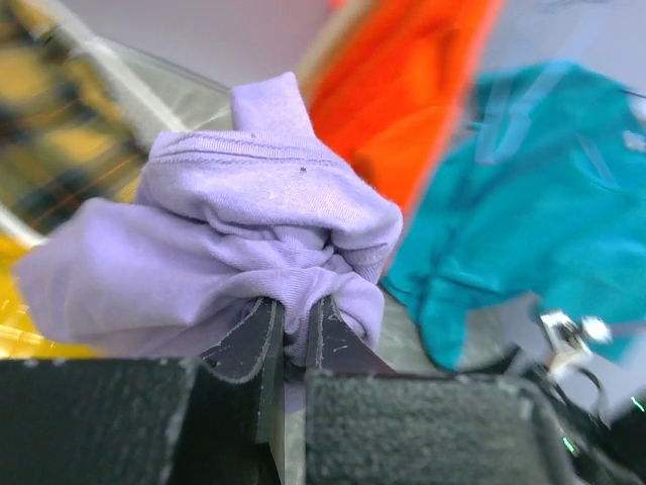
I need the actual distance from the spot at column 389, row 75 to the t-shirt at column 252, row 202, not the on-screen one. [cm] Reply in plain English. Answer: The distance from the spot at column 389, row 75 to the t-shirt at column 252, row 202 is 31.2 centimetres.
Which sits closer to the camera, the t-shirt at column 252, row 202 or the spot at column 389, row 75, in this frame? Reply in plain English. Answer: Between the t-shirt at column 252, row 202 and the spot at column 389, row 75, the lens is nearest to the t-shirt at column 252, row 202.
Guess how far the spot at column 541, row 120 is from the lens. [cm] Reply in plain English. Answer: The distance between the lens and the spot at column 541, row 120 is 69.0 centimetres.
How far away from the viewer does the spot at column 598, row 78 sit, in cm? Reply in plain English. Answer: Relative to the camera, the spot at column 598, row 78 sits at a depth of 62.5 centimetres.
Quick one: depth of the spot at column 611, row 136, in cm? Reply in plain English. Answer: The spot at column 611, row 136 sits 59.9 centimetres from the camera.
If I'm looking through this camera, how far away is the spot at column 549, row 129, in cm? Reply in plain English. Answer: The spot at column 549, row 129 appears at a camera distance of 67.3 centimetres.
